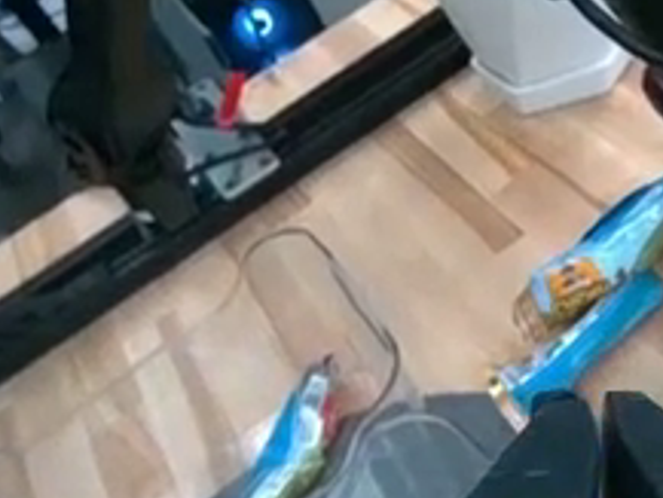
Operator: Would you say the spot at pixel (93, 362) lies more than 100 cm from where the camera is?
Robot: no
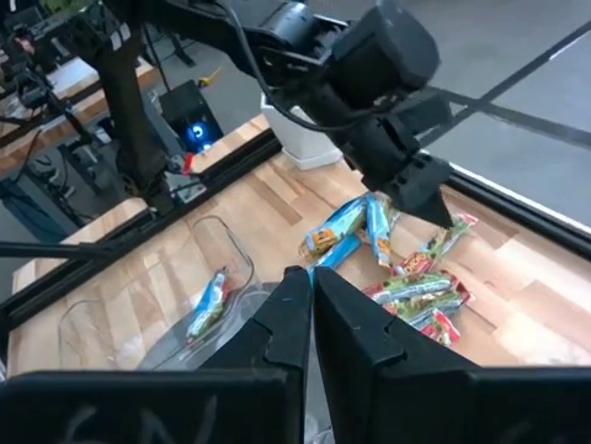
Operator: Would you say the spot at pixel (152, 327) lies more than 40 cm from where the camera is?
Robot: yes
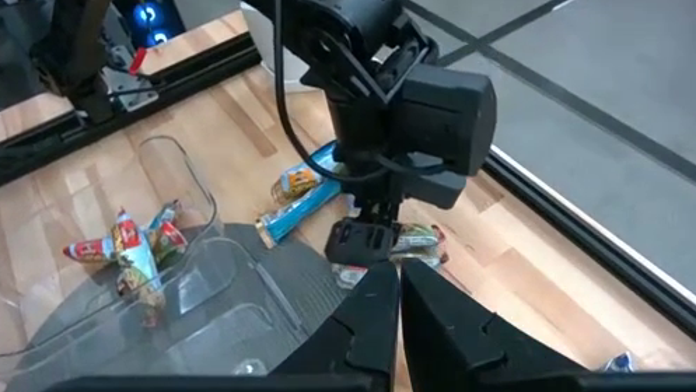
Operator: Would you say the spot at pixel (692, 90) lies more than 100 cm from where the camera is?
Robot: yes
